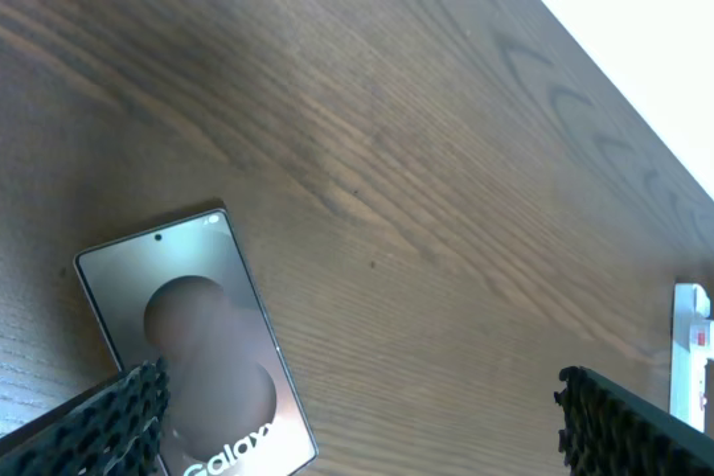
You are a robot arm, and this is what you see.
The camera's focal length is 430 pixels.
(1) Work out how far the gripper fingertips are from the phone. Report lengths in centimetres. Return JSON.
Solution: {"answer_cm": 16.8}
